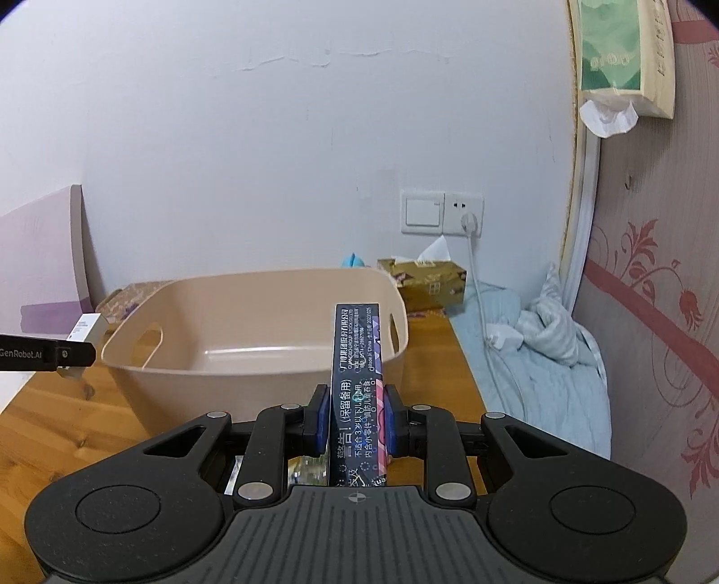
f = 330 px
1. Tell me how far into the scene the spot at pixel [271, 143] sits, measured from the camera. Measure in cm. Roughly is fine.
58 cm from the camera.
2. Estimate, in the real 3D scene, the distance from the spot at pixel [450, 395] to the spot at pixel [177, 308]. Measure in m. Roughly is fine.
They're about 0.37 m apart.
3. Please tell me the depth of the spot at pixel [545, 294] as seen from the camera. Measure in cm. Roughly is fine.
67 cm or so.
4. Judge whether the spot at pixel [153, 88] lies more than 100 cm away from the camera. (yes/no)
no
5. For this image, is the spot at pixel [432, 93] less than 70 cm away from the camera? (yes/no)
yes
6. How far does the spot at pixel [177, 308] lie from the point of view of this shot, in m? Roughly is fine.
Maybe 0.41 m.
